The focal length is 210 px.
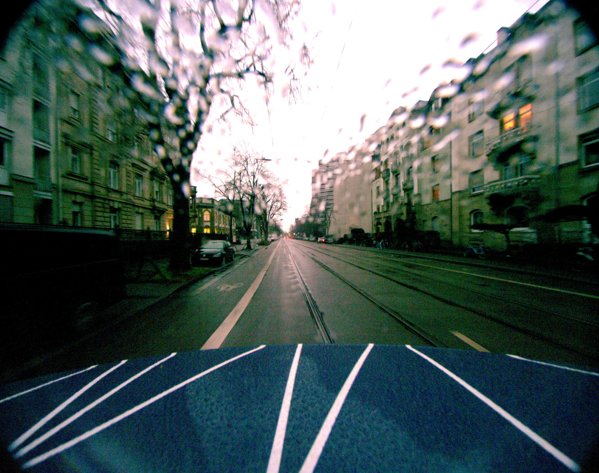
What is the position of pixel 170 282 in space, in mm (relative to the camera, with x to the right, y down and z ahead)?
(-4498, 1504, 7264)

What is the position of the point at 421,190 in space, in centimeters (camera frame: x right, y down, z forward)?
(1528, -608, 2668)

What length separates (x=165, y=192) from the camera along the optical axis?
25.5 metres

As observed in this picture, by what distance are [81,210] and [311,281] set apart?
18084 mm

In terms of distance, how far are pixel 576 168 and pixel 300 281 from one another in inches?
725

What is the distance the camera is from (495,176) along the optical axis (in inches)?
681

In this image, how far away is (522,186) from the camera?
14.5 metres

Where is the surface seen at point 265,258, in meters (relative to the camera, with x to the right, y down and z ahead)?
(-2.74, 1.54, 16.24)

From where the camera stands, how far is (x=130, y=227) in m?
19.4

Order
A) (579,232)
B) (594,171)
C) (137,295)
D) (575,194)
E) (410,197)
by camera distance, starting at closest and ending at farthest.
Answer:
1. (137,295)
2. (579,232)
3. (594,171)
4. (575,194)
5. (410,197)

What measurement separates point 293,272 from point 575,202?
1777 cm

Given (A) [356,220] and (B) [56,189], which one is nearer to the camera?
(B) [56,189]

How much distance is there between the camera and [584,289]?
6719 mm

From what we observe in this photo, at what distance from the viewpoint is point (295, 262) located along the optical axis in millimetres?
13201

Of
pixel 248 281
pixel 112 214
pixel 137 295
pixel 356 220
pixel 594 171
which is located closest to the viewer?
pixel 137 295

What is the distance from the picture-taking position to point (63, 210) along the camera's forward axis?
45.1ft

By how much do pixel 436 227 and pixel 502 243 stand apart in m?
8.21

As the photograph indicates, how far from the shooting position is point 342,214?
6988 cm

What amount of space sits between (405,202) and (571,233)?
64.2 feet

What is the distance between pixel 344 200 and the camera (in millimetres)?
69479

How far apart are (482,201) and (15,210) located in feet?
106

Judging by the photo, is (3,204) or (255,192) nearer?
(3,204)

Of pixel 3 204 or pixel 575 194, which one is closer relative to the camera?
pixel 3 204
